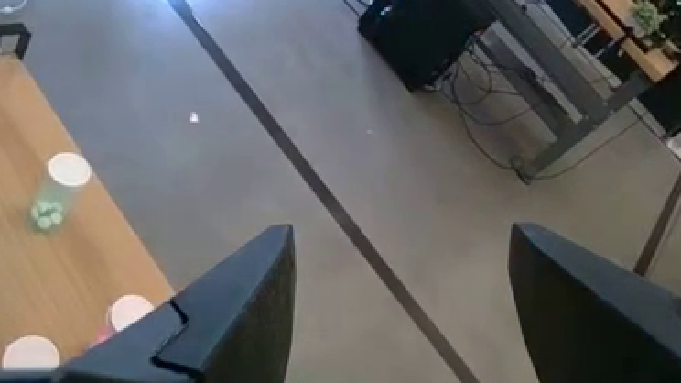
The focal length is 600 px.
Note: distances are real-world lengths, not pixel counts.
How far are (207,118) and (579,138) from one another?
1.860 meters

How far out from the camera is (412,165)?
2.576 metres

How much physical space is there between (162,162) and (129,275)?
4.795 feet

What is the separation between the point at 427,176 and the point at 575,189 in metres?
1.248

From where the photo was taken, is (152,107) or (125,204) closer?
(125,204)

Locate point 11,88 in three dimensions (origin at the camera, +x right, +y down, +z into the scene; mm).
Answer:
(-260, -81, 469)

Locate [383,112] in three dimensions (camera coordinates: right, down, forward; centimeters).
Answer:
(19.8, -36.1, 269.0)

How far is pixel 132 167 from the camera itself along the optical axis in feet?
5.795

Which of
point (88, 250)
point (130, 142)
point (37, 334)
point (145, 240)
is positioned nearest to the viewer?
point (37, 334)

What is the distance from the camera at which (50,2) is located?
194.7 centimetres

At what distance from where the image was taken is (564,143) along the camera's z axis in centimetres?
296.1

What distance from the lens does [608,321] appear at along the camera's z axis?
2.91 inches

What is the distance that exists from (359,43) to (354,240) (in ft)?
3.993

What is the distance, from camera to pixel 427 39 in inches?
112.03

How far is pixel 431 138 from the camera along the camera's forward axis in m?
2.793

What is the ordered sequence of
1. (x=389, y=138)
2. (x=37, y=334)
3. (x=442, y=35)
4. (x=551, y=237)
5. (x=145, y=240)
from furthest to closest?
(x=442, y=35), (x=389, y=138), (x=145, y=240), (x=37, y=334), (x=551, y=237)

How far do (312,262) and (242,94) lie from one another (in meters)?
0.714

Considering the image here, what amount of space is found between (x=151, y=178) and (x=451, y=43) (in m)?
1.632

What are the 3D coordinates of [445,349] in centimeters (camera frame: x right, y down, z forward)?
(36.2, 53.5, 206.6)

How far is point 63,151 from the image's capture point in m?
0.463

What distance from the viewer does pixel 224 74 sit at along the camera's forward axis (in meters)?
2.226

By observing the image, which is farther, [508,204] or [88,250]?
[508,204]

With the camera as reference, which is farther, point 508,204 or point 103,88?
point 508,204
